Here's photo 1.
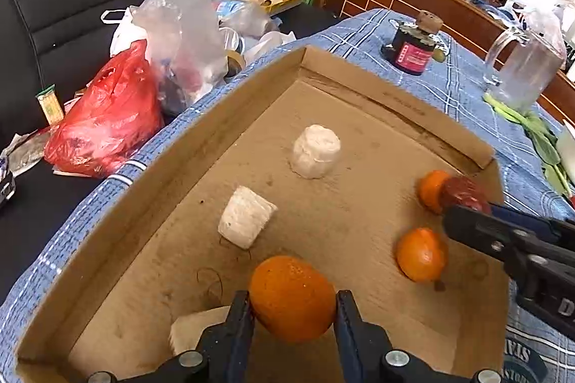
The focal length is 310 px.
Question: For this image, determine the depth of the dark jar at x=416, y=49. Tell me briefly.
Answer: It's about 0.336 m away.

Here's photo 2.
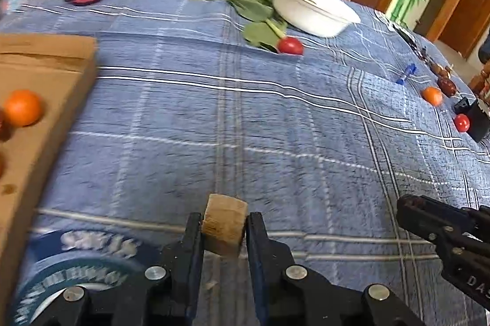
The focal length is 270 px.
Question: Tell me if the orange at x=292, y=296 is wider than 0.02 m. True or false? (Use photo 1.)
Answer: True.

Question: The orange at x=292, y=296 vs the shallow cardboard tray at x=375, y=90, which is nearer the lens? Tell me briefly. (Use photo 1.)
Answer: The orange, it seems.

